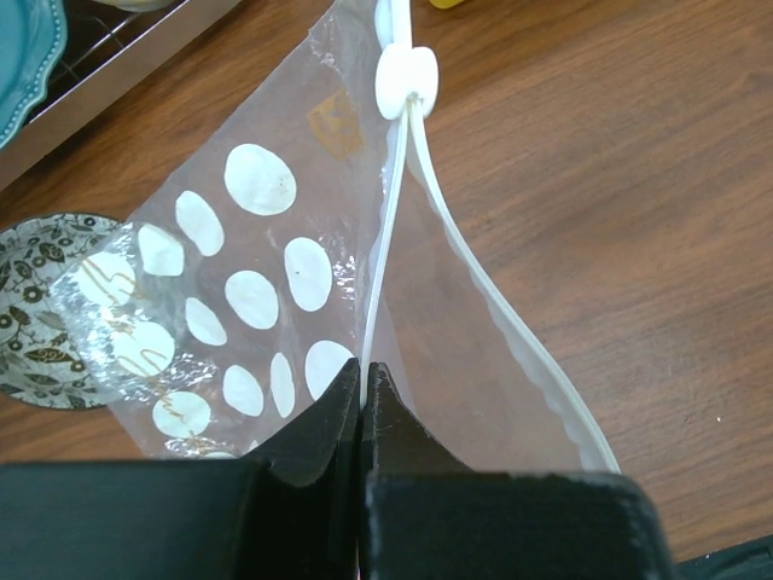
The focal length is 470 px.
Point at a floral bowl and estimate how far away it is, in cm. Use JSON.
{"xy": [44, 373], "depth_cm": 29.0}
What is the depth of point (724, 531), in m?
0.273
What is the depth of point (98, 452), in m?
0.330
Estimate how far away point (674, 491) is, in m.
0.278
